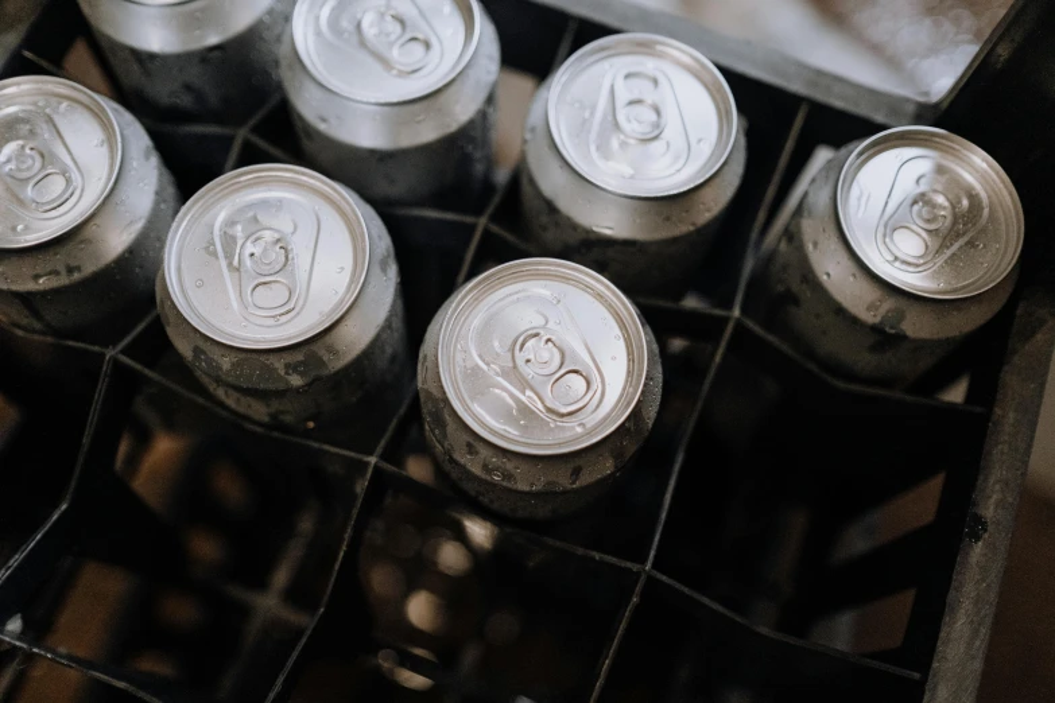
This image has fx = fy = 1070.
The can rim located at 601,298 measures 2.2 in across.
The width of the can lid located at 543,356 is 2.1 in.
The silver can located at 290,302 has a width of 2.5 in.
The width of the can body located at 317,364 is 2.3 in.
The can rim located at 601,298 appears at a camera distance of 11.2 in.
